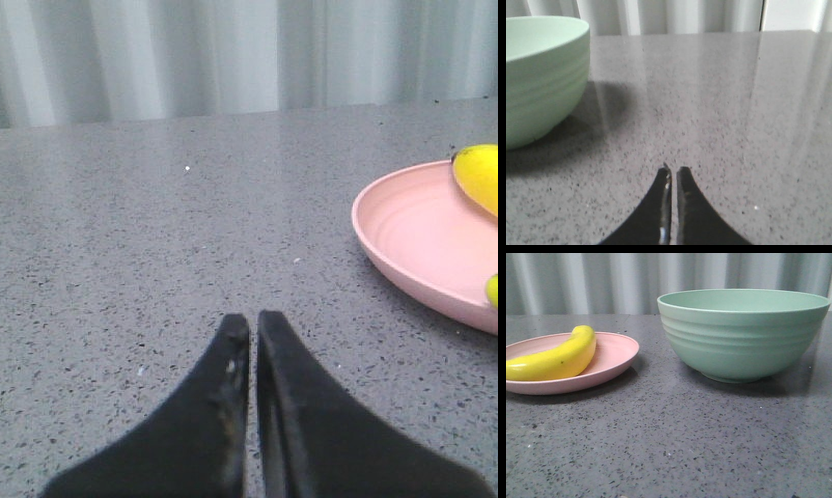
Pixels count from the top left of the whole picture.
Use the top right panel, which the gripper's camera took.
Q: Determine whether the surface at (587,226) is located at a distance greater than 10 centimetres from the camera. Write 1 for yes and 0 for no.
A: 1
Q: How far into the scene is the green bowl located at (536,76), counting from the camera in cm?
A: 18.6
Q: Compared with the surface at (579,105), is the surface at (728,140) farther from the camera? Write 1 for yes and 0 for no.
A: 0
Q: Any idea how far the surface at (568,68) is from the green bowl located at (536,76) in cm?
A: 3.0
